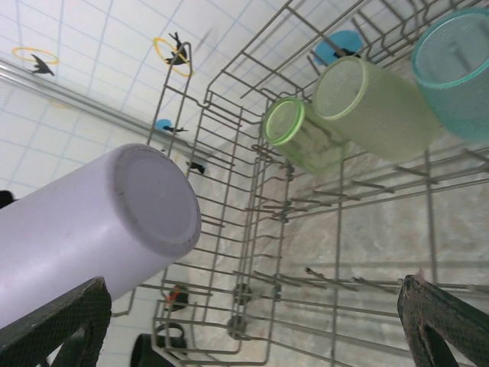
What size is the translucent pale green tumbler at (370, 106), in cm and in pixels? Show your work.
Real size ~ 13.0 cm
Endpoints: (318, 78), (433, 140)
Size in pixels = sqrt((433 - 318)**2 + (140 - 78)**2) = 131 px
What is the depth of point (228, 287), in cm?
58.9
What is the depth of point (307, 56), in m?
0.533
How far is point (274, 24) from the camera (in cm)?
48.5
